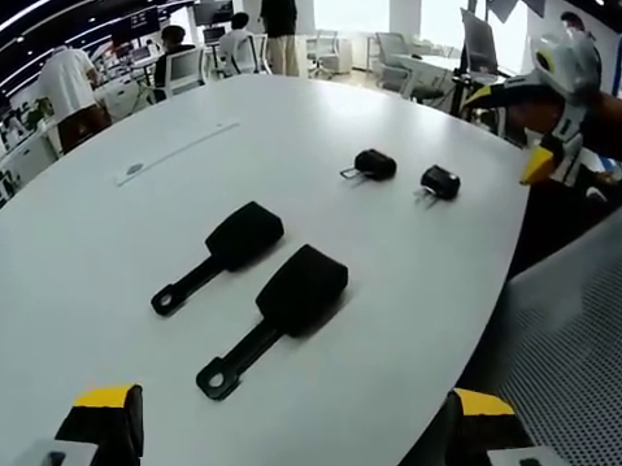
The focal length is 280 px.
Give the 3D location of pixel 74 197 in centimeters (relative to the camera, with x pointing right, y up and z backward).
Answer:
(-48.7, 9.0, -41.4)

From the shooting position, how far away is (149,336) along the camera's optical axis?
0.214m

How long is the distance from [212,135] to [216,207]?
0.873ft

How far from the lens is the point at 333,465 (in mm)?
141

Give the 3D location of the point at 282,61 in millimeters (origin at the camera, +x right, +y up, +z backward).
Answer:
(-298, 2067, -2830)

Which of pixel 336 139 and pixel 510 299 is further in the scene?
pixel 336 139

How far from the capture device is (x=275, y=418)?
168mm

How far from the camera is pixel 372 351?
0.679 ft

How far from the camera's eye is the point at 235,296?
0.811 feet

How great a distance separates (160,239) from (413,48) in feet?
10.469

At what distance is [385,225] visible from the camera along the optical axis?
314mm

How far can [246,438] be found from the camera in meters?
0.156

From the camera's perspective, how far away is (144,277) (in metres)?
0.266

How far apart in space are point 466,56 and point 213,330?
46.03 inches

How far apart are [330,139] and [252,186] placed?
7.43 inches

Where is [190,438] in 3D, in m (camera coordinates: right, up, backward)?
(-0.090, -0.155, -0.151)

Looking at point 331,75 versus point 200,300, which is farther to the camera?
point 331,75

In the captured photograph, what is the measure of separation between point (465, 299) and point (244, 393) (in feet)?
0.730

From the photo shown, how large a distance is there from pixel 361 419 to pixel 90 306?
1.009 ft

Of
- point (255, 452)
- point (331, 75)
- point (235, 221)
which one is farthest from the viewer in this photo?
point (331, 75)

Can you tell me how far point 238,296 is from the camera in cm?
24.7

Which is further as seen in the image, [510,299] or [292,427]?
[510,299]

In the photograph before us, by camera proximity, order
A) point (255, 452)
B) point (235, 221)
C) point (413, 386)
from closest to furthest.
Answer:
point (255, 452) → point (413, 386) → point (235, 221)
